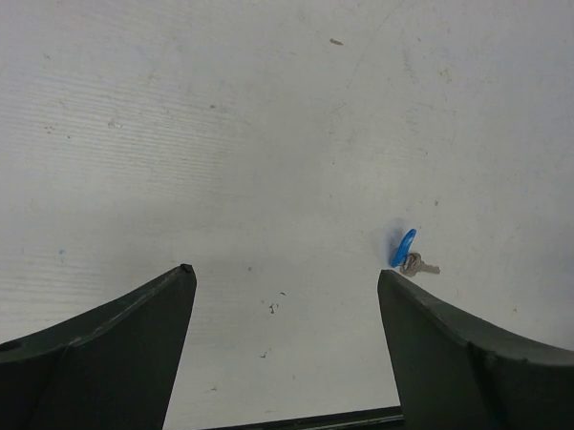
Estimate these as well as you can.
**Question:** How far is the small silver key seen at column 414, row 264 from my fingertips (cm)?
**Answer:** 26.7 cm.

